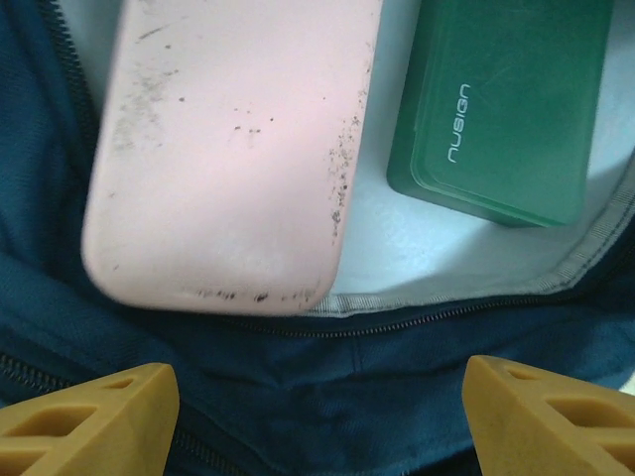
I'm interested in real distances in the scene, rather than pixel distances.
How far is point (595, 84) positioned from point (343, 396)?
15.4 cm

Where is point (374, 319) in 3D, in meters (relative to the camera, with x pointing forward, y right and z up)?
(0.157, 0.024, -0.033)

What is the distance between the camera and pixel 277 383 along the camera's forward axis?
140 mm

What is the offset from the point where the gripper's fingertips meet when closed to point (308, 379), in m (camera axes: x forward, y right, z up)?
(0.049, -0.004, -0.017)

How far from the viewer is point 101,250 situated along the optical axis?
0.095m

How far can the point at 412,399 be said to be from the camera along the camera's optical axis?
0.147 metres

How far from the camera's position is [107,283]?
0.311ft

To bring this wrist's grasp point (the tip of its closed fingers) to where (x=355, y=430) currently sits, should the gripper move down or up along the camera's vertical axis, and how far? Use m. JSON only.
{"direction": "down", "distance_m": 0.036}

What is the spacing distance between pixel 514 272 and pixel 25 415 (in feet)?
0.600

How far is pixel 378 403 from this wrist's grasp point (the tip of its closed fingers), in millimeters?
64

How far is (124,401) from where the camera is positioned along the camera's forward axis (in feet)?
0.237

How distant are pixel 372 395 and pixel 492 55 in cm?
13.2

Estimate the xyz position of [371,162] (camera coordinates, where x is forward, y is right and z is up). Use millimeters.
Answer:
(159, 23, 31)

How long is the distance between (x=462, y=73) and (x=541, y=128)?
37 mm

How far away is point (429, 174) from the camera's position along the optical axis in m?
0.132

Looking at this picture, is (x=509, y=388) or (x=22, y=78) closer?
(x=509, y=388)

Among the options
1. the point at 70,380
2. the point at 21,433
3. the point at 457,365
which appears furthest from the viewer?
the point at 457,365

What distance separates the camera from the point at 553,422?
0.203 feet

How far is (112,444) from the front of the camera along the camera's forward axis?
67mm

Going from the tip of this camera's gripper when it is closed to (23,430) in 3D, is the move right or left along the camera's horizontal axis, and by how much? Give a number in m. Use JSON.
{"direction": "left", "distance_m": 0.052}

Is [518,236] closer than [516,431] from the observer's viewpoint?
No

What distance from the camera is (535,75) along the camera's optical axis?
142mm

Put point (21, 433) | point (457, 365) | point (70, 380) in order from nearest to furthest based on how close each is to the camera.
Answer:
point (21, 433), point (70, 380), point (457, 365)

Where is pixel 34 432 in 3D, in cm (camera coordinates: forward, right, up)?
(6.9, -5.0, -3.5)

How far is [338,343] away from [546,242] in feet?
0.365
